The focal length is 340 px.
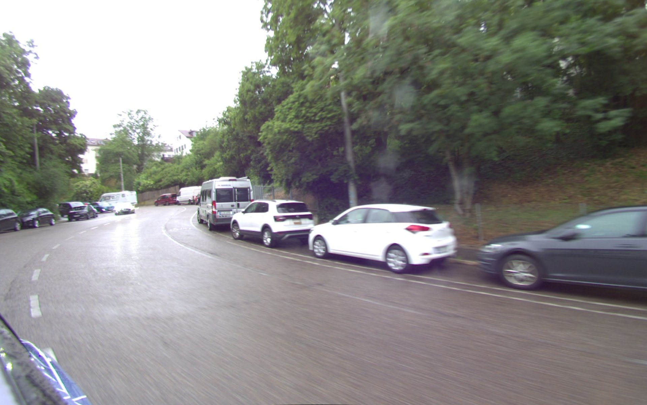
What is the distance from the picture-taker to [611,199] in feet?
40.9

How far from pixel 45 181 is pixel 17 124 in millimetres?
5296

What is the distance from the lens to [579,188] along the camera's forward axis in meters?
13.9

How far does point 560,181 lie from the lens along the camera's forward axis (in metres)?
15.0

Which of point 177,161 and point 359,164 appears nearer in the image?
point 359,164

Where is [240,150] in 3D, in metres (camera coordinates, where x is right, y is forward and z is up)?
(-7.67, 32.83, 4.82)

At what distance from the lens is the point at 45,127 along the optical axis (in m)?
35.2

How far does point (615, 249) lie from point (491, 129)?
14.1ft

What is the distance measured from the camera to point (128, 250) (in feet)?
36.7

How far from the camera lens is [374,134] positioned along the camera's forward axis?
13518 mm

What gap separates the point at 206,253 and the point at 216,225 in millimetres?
5538

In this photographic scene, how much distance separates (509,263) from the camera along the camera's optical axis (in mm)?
6017

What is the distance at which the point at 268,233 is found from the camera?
37.0 feet

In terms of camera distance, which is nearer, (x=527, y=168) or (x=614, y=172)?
(x=614, y=172)

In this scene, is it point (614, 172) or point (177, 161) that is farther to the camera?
point (177, 161)

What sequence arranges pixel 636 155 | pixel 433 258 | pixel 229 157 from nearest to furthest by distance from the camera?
pixel 433 258 → pixel 636 155 → pixel 229 157

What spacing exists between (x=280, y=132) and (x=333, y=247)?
567 centimetres

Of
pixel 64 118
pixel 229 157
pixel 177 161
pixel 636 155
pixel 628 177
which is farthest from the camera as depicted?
pixel 177 161

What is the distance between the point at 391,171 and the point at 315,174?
8.60m

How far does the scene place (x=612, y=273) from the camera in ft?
16.6

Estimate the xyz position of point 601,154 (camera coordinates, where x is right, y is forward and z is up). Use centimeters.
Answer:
(1329, 1578, 216)

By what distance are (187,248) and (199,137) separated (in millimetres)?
71958

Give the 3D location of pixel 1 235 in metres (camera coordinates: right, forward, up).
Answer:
(-17.18, 18.24, -1.80)
